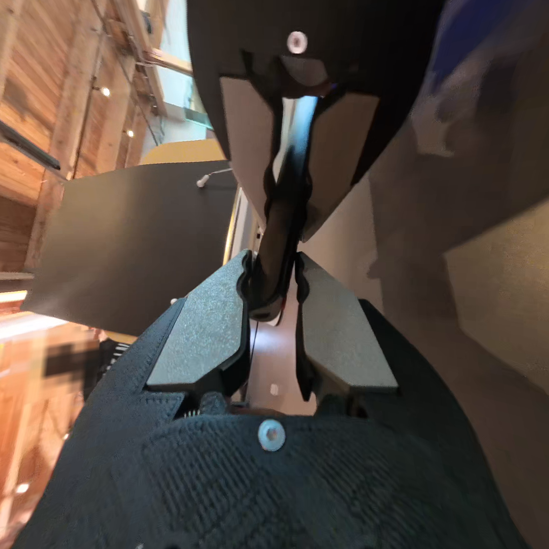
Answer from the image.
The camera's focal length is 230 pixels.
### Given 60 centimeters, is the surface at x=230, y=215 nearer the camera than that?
yes

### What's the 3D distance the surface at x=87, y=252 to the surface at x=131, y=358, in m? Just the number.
0.454

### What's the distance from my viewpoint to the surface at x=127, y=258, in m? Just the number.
0.374

